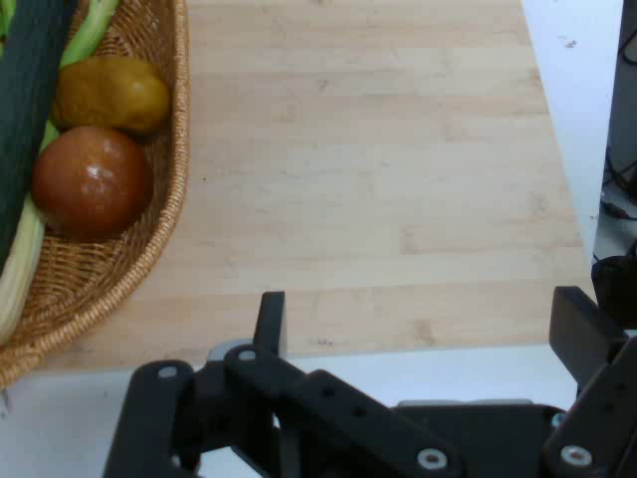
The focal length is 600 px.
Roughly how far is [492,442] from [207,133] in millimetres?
412

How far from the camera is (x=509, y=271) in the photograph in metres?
0.459

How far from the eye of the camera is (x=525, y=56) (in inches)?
21.35

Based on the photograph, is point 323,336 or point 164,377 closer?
point 164,377

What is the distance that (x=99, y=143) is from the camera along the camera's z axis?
1.275ft

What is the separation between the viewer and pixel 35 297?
41.3 centimetres

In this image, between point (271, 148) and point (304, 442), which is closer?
point (304, 442)

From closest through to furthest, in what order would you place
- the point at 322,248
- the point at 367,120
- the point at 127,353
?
the point at 127,353
the point at 322,248
the point at 367,120

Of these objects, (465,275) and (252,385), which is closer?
(252,385)

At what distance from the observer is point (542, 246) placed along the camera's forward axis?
1.541 feet

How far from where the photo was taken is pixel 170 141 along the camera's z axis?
0.444 metres

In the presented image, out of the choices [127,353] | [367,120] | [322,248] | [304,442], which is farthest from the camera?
[367,120]

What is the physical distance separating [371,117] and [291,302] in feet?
0.573

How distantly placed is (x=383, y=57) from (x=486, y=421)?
18.05 inches

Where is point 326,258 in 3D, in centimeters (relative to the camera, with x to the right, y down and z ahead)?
(0.6, 1.5, 44.9)

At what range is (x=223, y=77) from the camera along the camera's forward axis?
50.3 centimetres

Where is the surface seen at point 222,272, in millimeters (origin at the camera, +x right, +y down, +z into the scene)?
(-70, 25, 438)

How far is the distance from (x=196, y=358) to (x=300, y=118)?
0.211m

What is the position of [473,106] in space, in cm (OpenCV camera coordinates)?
(13.1, -11.3, 51.5)

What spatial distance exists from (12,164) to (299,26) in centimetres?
27.3

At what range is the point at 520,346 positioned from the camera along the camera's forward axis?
43.7cm

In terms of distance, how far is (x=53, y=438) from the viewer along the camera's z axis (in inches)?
15.21

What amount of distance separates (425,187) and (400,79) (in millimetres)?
105
